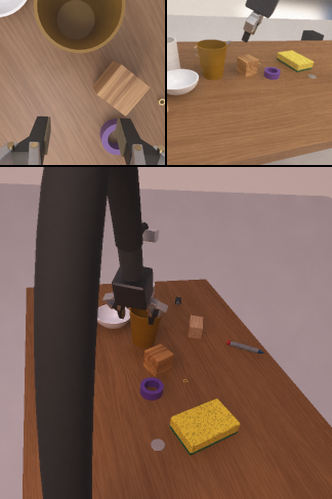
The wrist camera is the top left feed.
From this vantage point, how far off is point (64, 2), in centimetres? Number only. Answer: 24.9
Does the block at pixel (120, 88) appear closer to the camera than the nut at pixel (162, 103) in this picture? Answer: Yes.
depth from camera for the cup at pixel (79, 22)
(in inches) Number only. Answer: 10.3
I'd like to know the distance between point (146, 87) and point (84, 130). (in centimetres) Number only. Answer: 11.7
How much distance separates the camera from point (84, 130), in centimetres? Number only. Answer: 29.6
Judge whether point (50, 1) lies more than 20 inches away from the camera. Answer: No.
